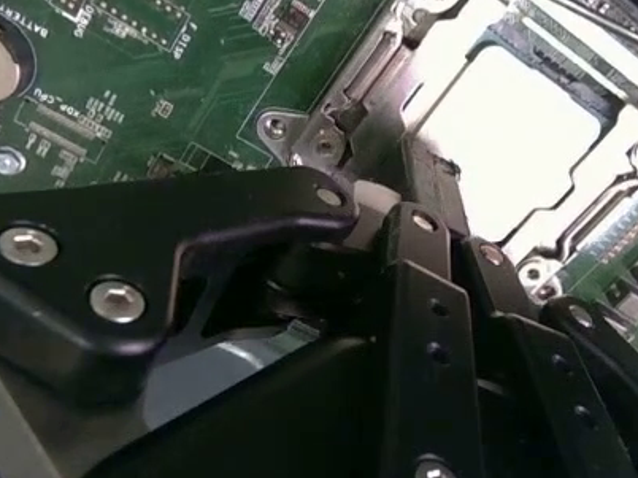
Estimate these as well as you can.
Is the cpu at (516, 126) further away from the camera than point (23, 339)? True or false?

True

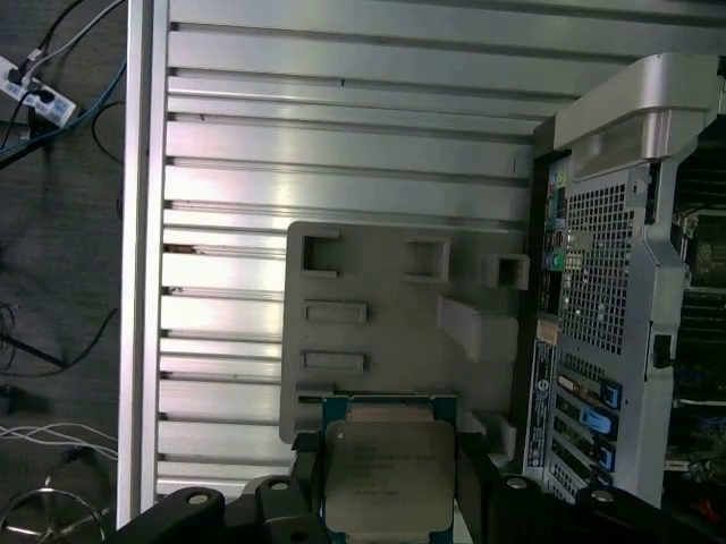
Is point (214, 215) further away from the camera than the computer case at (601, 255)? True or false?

True

